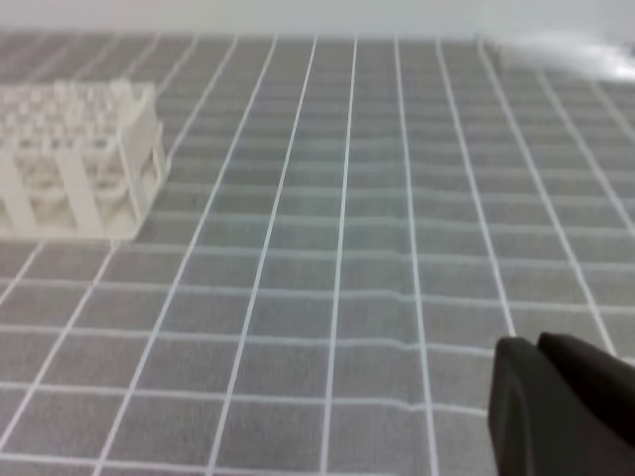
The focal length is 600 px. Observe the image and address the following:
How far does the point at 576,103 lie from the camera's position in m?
0.536

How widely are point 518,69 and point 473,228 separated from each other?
0.958 feet

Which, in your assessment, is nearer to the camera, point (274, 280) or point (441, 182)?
point (274, 280)

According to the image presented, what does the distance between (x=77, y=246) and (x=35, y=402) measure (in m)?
0.119

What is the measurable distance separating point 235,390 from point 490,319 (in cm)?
13.8

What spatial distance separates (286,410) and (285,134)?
0.905 ft

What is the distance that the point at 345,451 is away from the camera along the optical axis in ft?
0.838

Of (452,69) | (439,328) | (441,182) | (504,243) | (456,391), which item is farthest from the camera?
(452,69)

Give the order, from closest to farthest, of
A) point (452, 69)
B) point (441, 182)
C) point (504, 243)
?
point (504, 243) < point (441, 182) < point (452, 69)

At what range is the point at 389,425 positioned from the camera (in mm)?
265

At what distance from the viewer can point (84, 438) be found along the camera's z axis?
262mm

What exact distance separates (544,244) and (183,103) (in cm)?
33.2

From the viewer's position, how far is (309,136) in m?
0.488

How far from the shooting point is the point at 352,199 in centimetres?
41.2

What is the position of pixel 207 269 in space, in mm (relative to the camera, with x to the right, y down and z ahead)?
(-58, 8, 353)

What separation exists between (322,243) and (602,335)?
0.161 metres

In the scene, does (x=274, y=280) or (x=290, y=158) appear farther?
(x=290, y=158)

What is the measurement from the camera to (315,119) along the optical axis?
1.679 feet

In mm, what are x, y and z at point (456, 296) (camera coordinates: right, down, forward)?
(83, 23, 333)

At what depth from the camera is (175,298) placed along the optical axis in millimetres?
333

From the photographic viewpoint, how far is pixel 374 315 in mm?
320

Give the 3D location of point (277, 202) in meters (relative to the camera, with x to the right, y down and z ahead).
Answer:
(-0.020, -0.036, 0.410)
